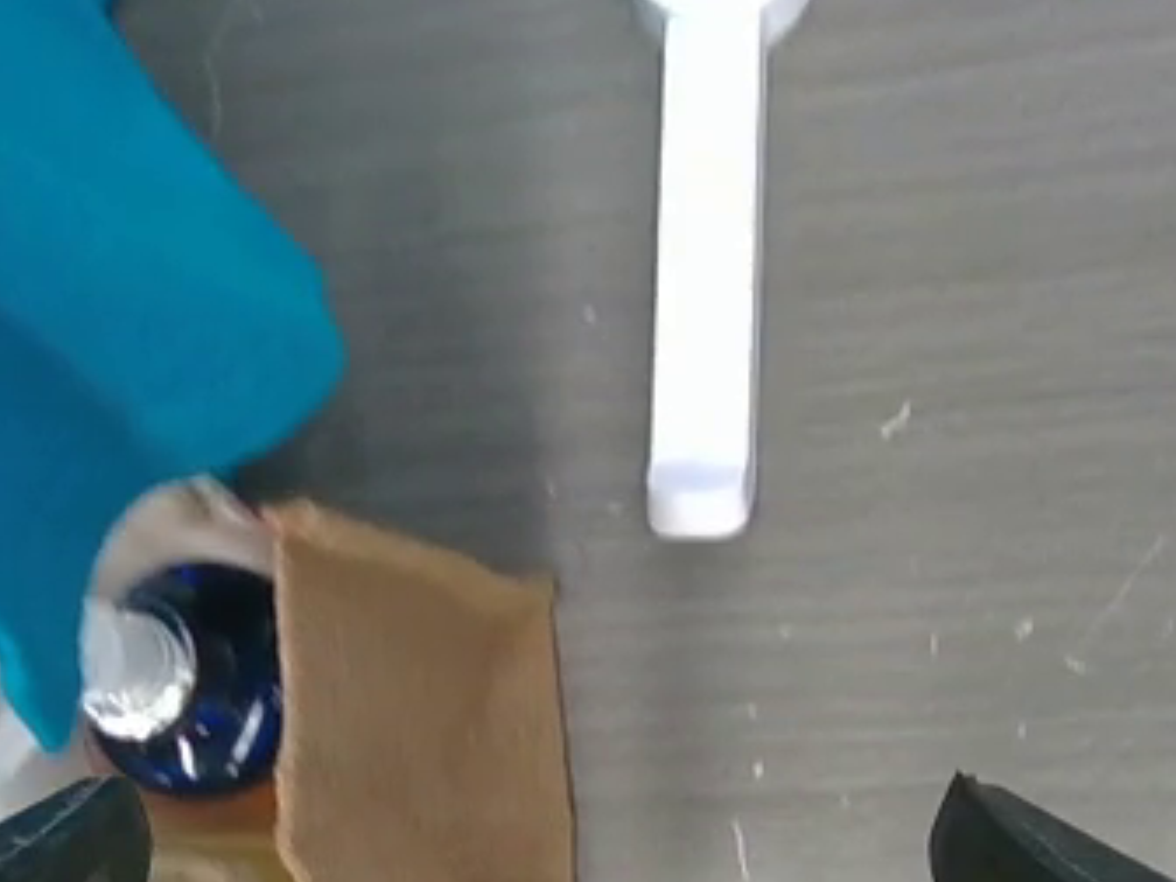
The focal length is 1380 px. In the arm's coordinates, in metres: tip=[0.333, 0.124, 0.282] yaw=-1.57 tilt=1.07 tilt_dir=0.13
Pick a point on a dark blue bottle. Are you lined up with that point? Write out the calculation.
Dark blue bottle: at (190, 684)
Going straight down, the gripper lands at: (761, 865)
Error right in the image: about -0.102 m
Error up in the image: about 0.035 m
Image right, in the arm's axes = (cos(yaw), sin(yaw)) = (cos(-1.57), sin(-1.57)) = (0.001, -1.000)
Image up, in the arm's axes = (-sin(yaw), cos(yaw)) = (1.000, 0.001)
Move = error right * image right + error up * image up = -0.102 * (0.001, -1.000) + 0.035 * (1.000, 0.001) = (0.035, 0.102) m
Target = tip + move = (0.333, 0.124) + (0.035, 0.102) = (0.368, 0.226) m
Length of the move = sqrt(0.035^2 + 0.102^2) = 0.108 m
Lined up (within 0.02 m)? 0.108 >= 0.02, so no
